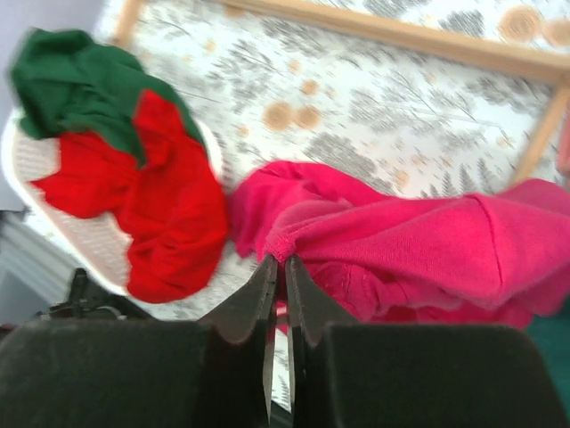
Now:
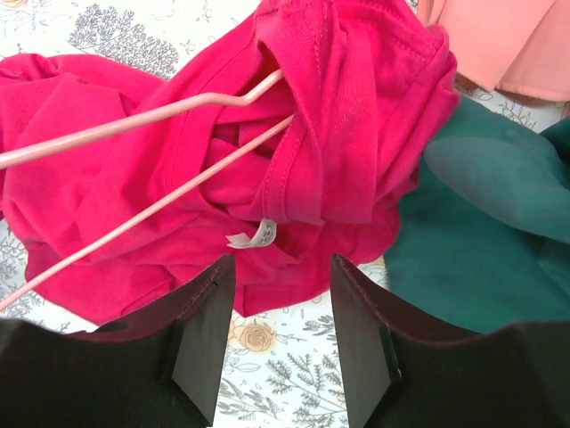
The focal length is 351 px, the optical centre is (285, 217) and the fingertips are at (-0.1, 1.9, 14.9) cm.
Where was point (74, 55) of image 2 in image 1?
[309, 163]
